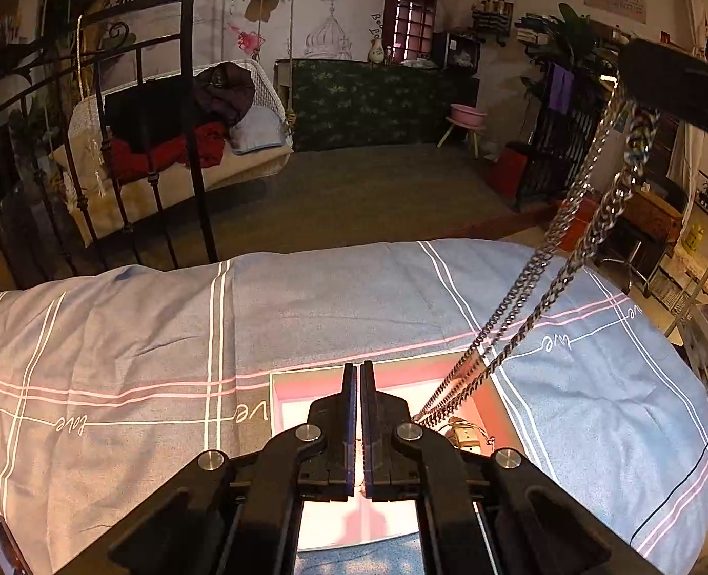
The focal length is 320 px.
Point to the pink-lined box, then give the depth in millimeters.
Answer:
(411, 371), 291 millimeters

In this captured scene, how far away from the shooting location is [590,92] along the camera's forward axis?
1471 millimetres

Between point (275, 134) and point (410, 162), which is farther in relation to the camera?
point (410, 162)

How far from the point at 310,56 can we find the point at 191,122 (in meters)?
2.070

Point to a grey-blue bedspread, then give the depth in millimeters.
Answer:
[155, 335], 331 millimeters

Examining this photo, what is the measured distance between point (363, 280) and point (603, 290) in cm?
43.4

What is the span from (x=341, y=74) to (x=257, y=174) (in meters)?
1.288

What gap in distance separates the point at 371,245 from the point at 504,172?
72.27 inches

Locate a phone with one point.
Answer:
(8,566)

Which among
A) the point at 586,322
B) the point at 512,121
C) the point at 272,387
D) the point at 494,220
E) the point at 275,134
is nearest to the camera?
the point at 272,387

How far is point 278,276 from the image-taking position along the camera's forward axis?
0.416m

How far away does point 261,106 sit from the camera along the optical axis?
1383 millimetres

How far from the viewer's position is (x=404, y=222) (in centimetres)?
154.6

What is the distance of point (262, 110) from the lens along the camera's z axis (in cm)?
134.5

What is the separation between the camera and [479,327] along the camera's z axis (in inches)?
14.62

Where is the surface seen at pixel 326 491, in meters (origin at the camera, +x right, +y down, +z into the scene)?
(-0.007, 0.049, 0.064)

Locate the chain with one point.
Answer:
(559,281)

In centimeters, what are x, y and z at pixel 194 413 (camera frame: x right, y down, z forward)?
(-16.1, 12.6, 27.0)

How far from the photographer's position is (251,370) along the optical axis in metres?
0.311

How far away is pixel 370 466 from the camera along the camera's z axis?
0.231 ft

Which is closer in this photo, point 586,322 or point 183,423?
point 183,423
